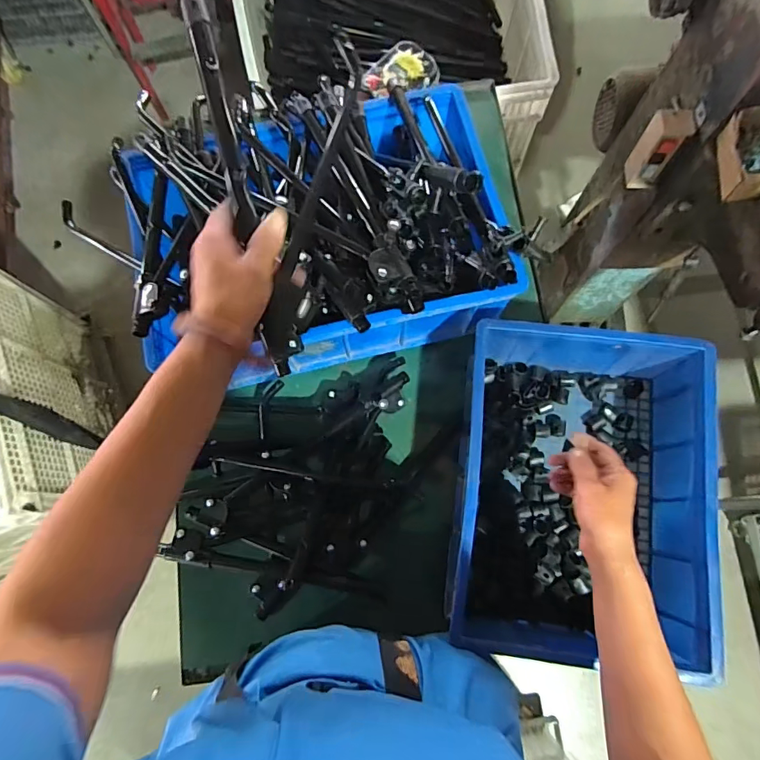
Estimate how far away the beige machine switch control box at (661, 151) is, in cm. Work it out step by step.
Edges: (687, 109), (625, 187)
Actual size ≈ 15.6 cm
Apparent size = √((687 - 625)² + (187 - 109)²) = 100 px
Focal length ≈ 470 px
Depth = focal length · actual size / apparent size = 470 · 15.6 / 100 = 73.3 cm
